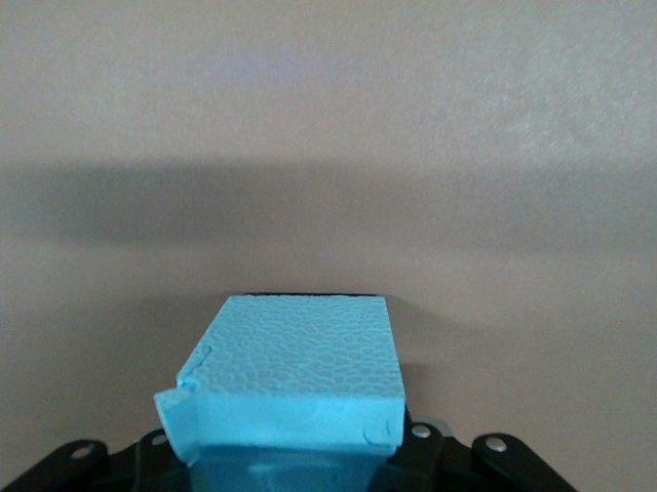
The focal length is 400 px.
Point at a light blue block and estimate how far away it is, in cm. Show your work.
Position in the image: (285, 371)
Edge pixels: (177, 381), (399, 372)
Size in the image = sqrt((399 - 177)^2 + (381 - 372)^2) = 222 px
Actual size ≈ 5.8 cm
Distance = focal length * actual size / size in the image = 400 * 5.8 / 222 = 10.5 cm
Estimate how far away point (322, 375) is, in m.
0.103
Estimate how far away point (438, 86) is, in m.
0.135
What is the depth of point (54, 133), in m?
0.151
